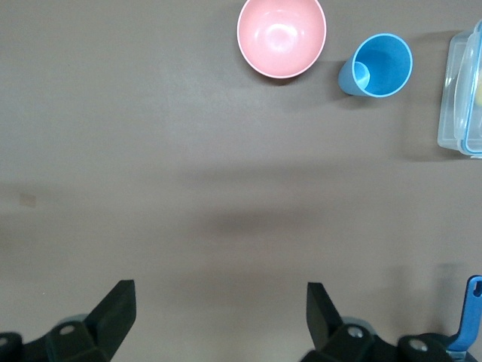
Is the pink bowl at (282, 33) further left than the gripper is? nope
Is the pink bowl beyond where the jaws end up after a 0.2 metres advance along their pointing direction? yep
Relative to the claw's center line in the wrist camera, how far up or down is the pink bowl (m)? up by 0.266 metres
